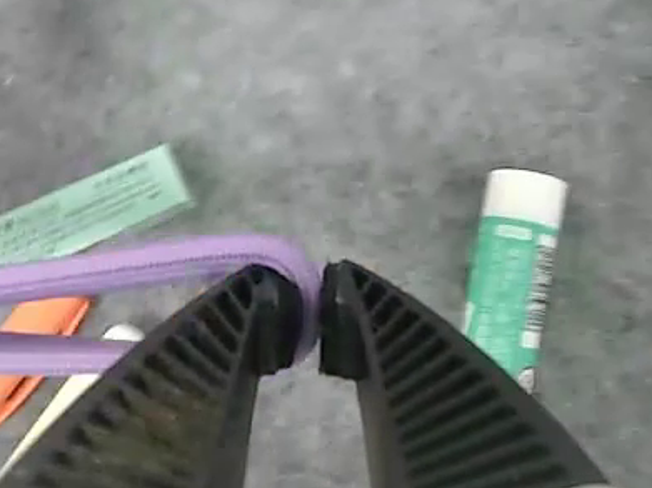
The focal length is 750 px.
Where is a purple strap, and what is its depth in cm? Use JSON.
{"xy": [75, 267], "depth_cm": 13.0}
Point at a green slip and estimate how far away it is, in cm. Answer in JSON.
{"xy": [65, 210], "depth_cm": 18.4}
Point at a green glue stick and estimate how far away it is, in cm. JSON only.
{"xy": [512, 273], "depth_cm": 18.5}
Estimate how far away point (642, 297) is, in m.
0.205
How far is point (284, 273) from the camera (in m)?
0.126
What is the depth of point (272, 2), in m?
0.216
